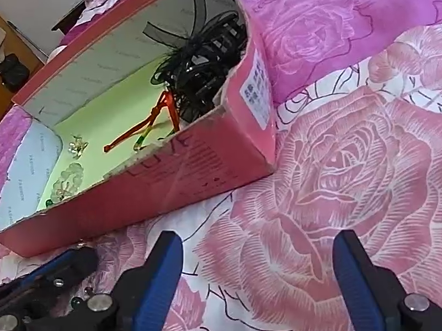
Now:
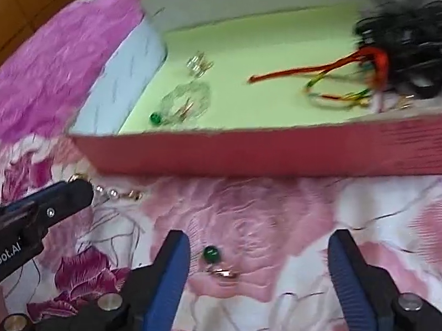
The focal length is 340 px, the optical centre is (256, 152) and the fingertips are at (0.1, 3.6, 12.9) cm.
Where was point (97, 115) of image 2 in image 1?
[11, 214]
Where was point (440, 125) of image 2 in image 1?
[178, 153]
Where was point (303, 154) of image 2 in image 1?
[112, 206]
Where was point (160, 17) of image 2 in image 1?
[44, 115]
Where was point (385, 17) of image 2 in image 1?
[176, 55]
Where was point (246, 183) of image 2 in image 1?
[99, 241]
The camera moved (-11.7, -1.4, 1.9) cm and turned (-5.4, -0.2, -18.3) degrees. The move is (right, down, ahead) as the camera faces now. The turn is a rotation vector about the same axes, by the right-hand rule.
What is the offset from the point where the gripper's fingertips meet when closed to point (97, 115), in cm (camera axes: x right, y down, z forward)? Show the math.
Match in image 1: (11, 214)
Lens distortion: too large to triangulate
Depth ≈ 24.9 cm
Right of the camera ≈ -12.6 cm
Down from the camera ≈ -2.9 cm
Offset = (right, down, depth) - fingertips = (-12.6, -2.9, 24.9) - (0.1, 3.6, 12.9) = (-12.7, -6.5, 12.0) cm
Would closing now pinch that exact spot? no
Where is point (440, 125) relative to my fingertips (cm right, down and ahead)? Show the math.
Match in image 1: (178, 153)
Lens distortion: too large to triangulate
Depth ≈ 14.0 cm
Right of the camera ≈ 8.5 cm
Down from the camera ≈ -1.2 cm
Offset = (right, down, depth) - fingertips = (8.5, -1.2, 14.0) - (0.1, 3.6, 12.9) = (8.4, -4.8, 1.1) cm
Would closing now pinch that exact spot? no
